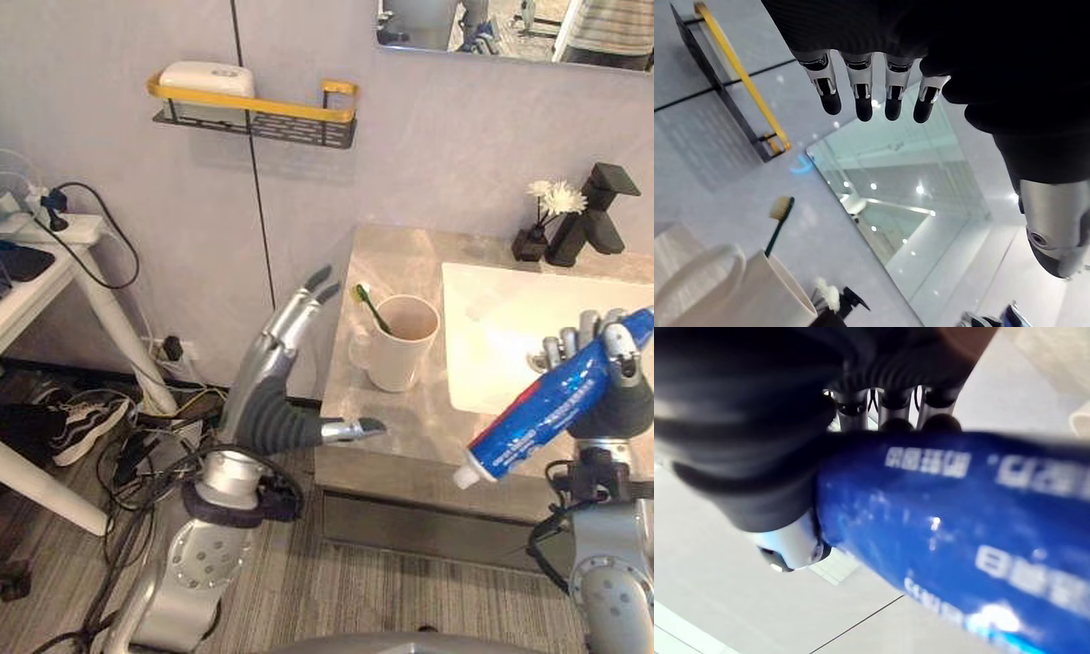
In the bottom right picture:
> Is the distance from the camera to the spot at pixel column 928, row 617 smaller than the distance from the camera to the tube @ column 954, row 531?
no
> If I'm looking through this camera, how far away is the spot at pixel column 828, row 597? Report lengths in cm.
About 79.0cm.
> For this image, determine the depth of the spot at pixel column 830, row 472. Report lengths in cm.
Close to 7.9cm.
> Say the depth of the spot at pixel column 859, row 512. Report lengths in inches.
2.9in, roughly.
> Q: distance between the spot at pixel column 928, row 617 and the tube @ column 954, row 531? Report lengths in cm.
~88.6cm
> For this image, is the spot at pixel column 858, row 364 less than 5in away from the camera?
yes
